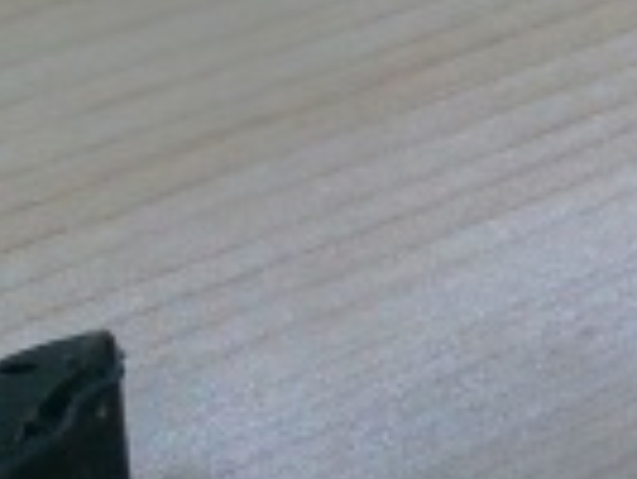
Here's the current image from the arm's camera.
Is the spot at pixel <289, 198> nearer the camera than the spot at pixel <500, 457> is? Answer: no
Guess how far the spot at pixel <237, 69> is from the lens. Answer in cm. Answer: ~14.0 cm
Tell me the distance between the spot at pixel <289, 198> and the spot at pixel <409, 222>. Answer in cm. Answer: ~1.5 cm
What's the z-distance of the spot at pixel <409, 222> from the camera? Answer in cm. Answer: ~12.5 cm
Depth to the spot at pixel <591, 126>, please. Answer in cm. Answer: ~13.1 cm
